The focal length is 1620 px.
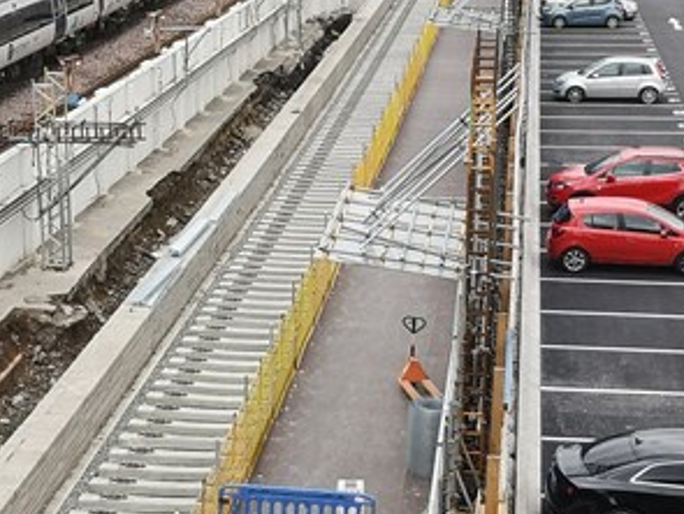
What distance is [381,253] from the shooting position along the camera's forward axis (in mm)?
20623

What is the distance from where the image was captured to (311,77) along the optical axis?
40.0m

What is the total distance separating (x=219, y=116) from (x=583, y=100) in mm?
8935

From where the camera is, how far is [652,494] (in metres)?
17.1

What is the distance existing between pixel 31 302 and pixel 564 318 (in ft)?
25.9

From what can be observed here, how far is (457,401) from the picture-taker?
18879mm

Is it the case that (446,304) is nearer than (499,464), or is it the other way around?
(499,464)

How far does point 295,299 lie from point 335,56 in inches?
859

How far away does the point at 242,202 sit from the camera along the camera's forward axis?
94.8 ft

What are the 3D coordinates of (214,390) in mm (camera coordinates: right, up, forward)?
(-1663, -1738, 21089)

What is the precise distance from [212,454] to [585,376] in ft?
18.7

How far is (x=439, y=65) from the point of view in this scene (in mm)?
44274

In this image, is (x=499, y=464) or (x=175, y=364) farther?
(x=175, y=364)

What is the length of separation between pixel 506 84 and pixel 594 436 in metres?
12.0

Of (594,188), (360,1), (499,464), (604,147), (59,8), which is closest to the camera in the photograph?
(499,464)

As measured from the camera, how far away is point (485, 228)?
2388cm

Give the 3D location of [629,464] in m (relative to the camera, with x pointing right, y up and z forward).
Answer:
(3.07, -2.22, 17.30)

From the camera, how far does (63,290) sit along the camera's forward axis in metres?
24.1

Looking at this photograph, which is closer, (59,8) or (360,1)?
(59,8)

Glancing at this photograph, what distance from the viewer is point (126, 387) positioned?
20.8m

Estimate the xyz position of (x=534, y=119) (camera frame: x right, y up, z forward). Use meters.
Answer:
(4.05, 2.90, 34.25)

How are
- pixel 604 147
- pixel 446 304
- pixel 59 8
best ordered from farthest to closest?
1. pixel 59 8
2. pixel 604 147
3. pixel 446 304

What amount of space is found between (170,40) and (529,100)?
17.2m
